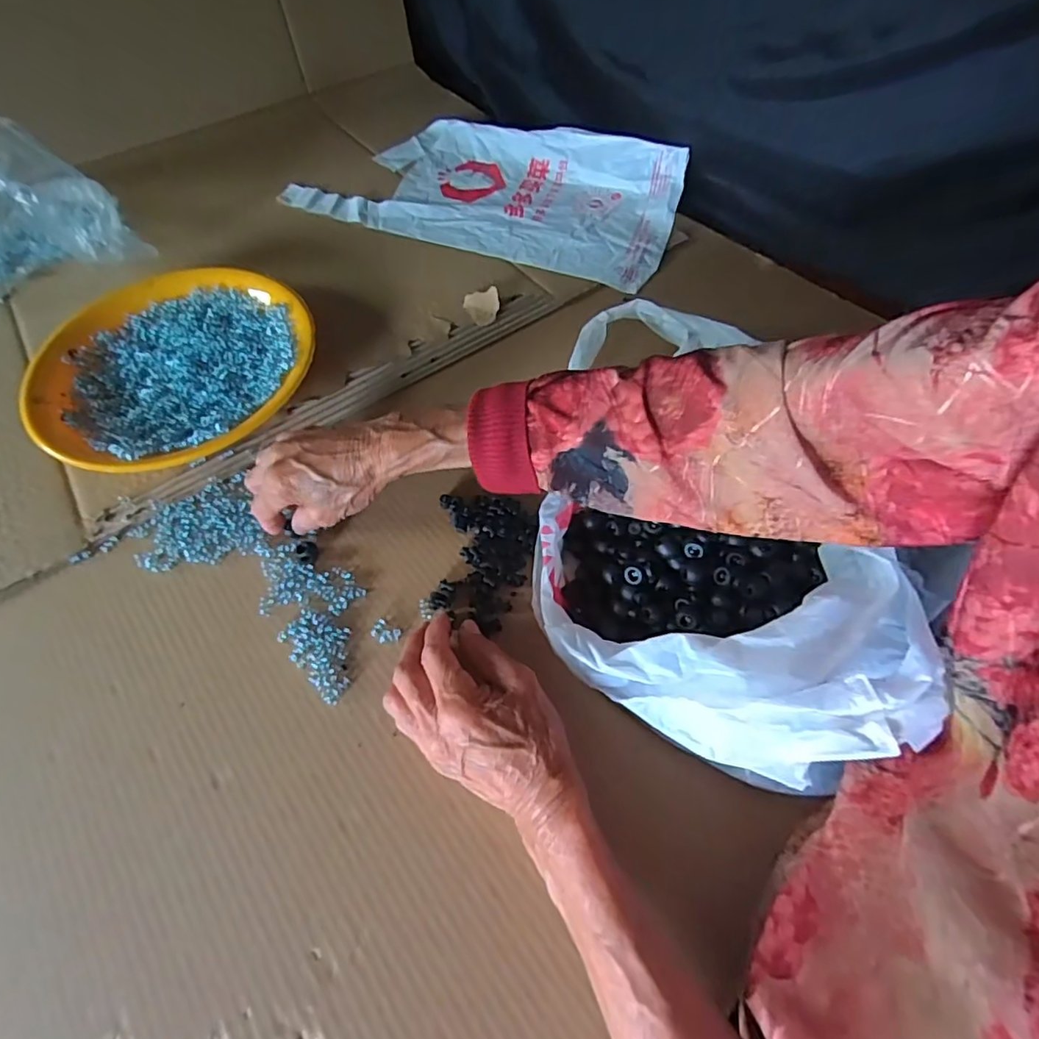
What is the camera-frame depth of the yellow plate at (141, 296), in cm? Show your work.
Edges: (26, 433), (308, 310)
Physical size parallel to the image plane ≈ 28.2 cm
Apparent size = sqrt((308 - 26)^2 + (433 - 310)^2) = 308 px
Focal length ≈ 560 px
Depth = focal length * physical size / apparent size = 560 * 28.2 / 308 = 51.3 cm
